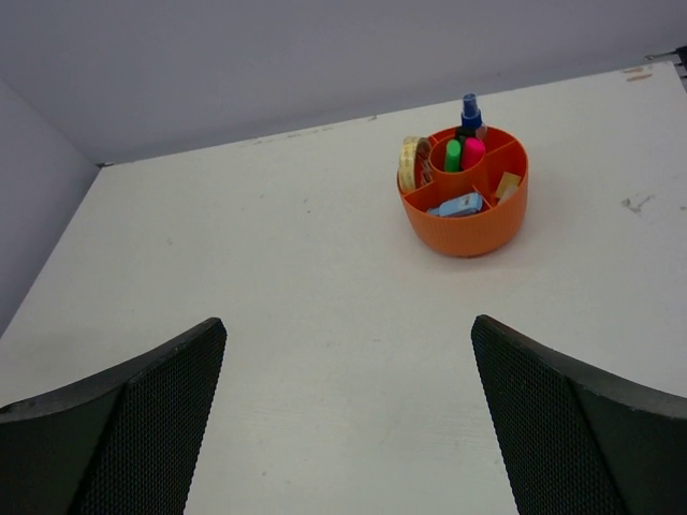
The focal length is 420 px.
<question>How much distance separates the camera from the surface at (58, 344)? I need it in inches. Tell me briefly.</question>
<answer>The surface at (58, 344) is at a depth of 27.0 inches.</answer>
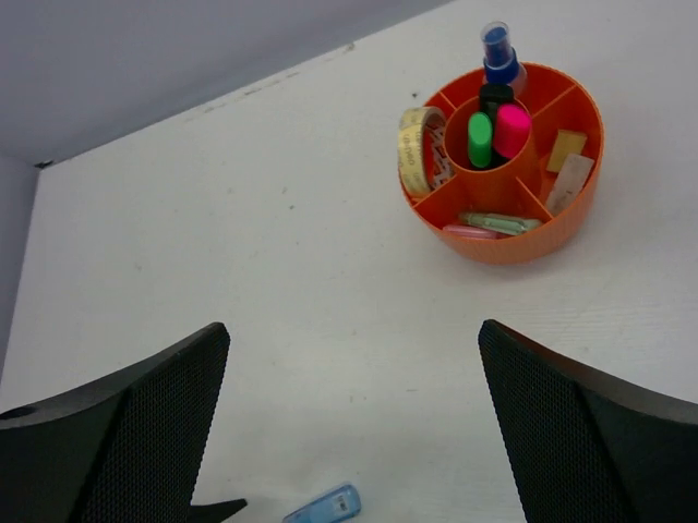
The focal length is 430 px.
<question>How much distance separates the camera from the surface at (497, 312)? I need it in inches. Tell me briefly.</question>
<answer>The surface at (497, 312) is at a depth of 15.1 inches.</answer>
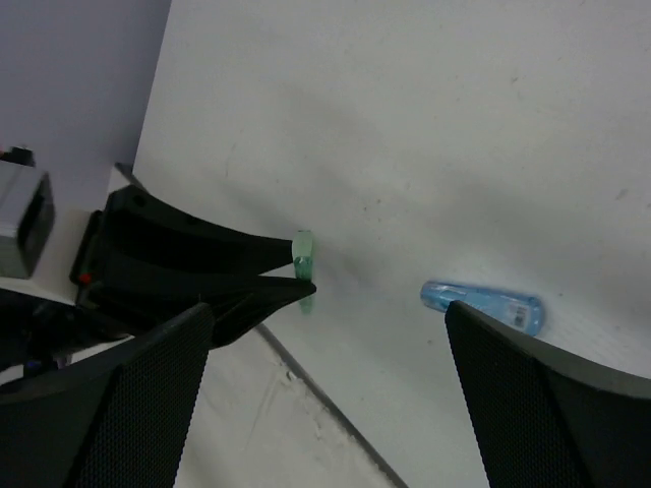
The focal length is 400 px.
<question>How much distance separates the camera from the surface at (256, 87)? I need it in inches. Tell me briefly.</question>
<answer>The surface at (256, 87) is at a depth of 17.7 inches.</answer>
